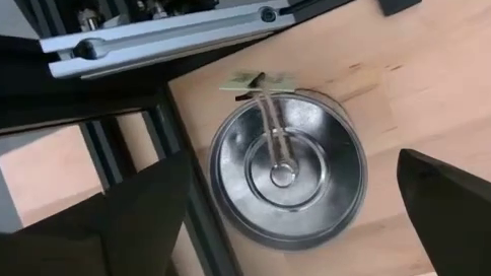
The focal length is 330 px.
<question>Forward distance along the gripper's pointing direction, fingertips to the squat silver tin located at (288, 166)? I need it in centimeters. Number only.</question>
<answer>3.8</answer>
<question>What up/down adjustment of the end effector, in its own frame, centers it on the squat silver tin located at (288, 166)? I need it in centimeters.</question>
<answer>down by 2.3</answer>
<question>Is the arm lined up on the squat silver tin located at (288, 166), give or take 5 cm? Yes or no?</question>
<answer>yes</answer>
